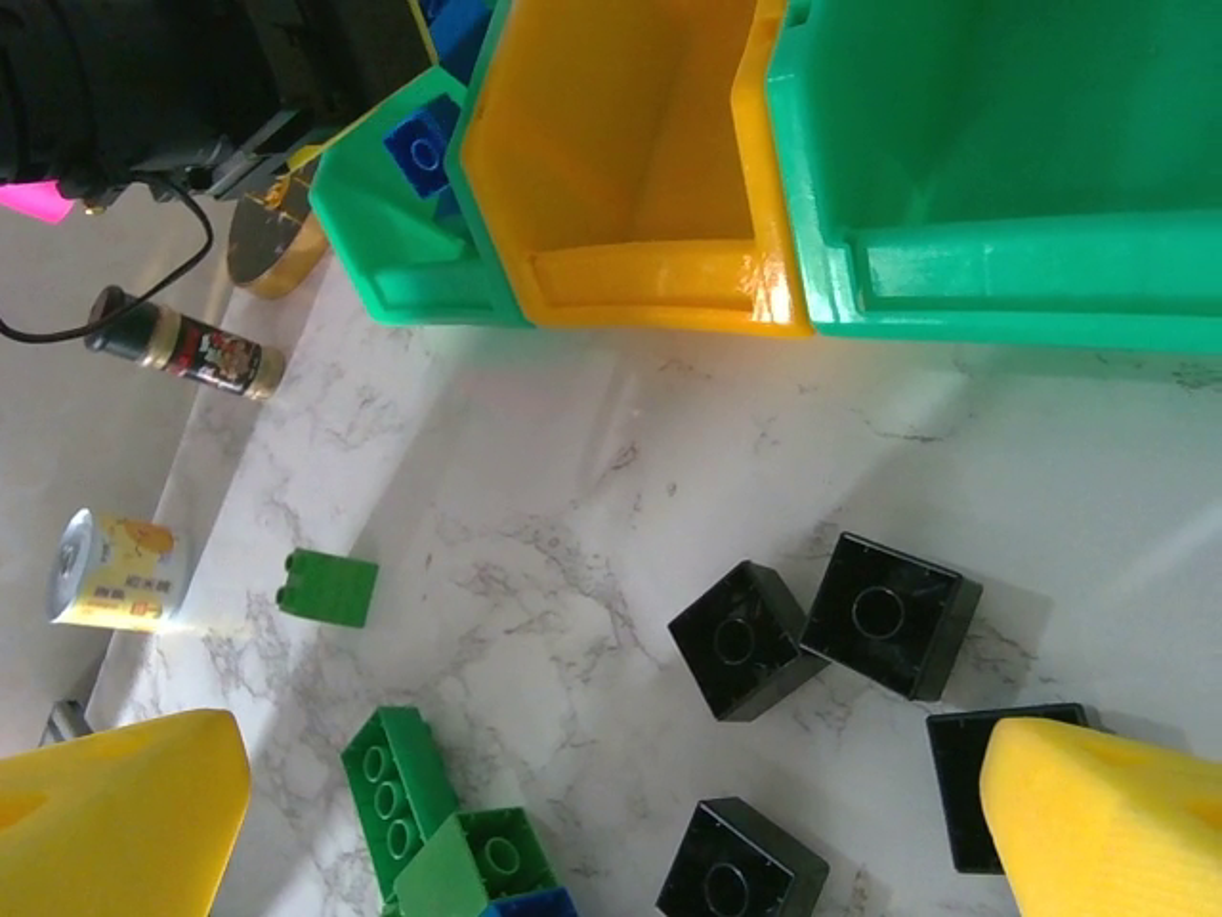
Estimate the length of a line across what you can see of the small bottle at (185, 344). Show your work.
Real size ≈ 3.5 cm
Edges: (176, 375), (193, 320)
Size in pixels = √((193 − 176)² + (375 − 320)²) = 58 px
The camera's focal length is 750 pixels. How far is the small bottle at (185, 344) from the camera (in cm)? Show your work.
Distance from the camera = focal length × real size ÷ size in pixels = 750 × 3.5 ÷ 58 = 45.3 cm
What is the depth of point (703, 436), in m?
0.260
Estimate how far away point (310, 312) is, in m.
0.494
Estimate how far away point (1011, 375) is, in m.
0.199
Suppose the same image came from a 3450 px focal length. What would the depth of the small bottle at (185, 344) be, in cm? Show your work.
Distance from the camera = focal length × real size ÷ size in pixels = 3450 × 3.5 ÷ 58 = 208.2 cm
